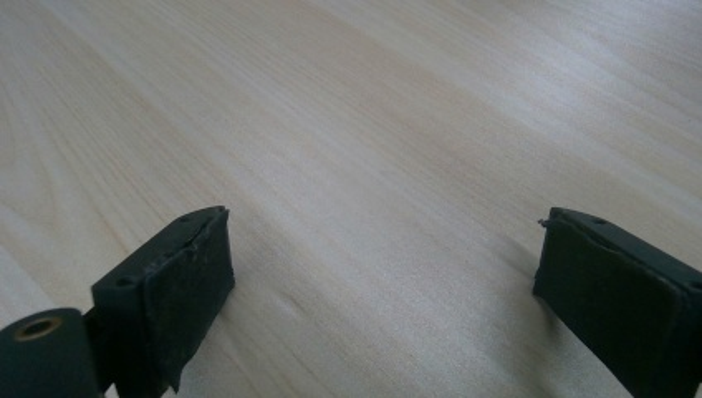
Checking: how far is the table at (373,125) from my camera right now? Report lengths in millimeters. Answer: Around 127 millimeters.
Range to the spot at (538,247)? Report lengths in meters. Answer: Roughly 0.106 meters.
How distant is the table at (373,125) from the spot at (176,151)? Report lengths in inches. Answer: Best guess: 2.7 inches.
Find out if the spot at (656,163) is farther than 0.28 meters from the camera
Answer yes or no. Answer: No
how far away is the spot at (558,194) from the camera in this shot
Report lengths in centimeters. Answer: Around 11.4 centimeters.
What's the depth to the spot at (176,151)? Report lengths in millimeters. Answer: Depth: 122 millimeters.
